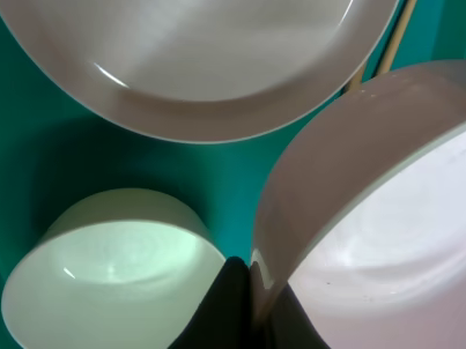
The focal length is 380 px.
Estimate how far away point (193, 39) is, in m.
0.189
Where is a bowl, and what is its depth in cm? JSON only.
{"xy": [200, 31], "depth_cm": 18.9}
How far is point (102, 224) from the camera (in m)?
0.178
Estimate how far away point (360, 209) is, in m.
0.119
